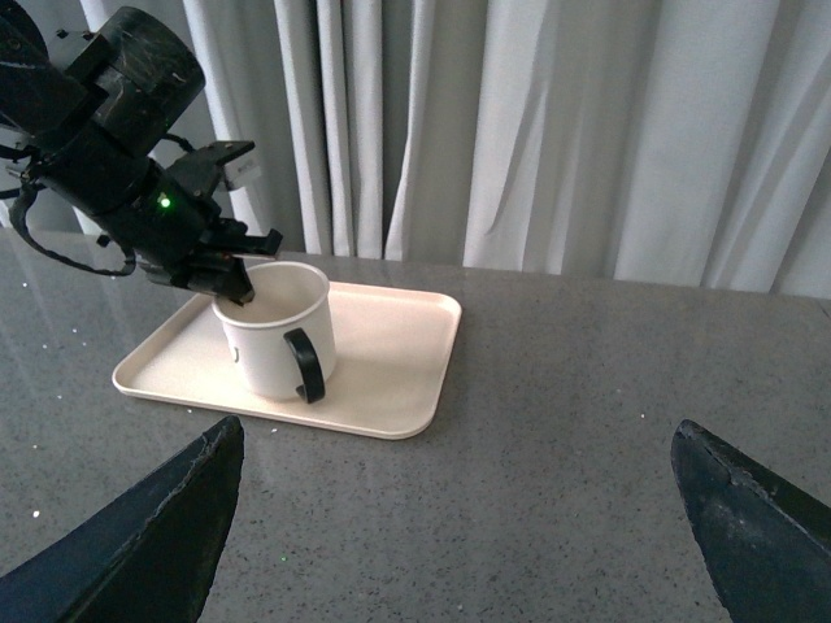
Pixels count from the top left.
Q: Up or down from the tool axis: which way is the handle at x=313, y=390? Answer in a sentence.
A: In gripper coordinates, the vertical direction toward the handle at x=313, y=390 is down.
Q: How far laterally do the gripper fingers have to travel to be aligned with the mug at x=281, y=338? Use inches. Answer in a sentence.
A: The TCP must translate sideways to align with the mug at x=281, y=338, by 4.5 in to the left.
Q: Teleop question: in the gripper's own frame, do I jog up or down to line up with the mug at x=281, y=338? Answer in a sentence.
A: To aim directly at the mug at x=281, y=338, the end effector must shift, in its own frame, down.
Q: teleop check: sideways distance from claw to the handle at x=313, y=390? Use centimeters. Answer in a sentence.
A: The left/right displacement of the handle at x=313, y=390 relative to the tool tip is 9.2 cm to the left.
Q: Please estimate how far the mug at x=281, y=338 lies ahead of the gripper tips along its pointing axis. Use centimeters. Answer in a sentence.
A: The axial distance from the jaws to the mug at x=281, y=338 is 26.6 cm.
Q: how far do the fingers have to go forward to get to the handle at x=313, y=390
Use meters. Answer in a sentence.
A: In the gripper's forward direction, the gap from the tips to the handle at x=313, y=390 measures 0.257 m.
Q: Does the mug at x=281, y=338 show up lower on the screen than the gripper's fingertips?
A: No.
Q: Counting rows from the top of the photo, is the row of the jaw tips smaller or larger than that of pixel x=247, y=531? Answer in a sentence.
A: The row number is smaller for the jaw tips.
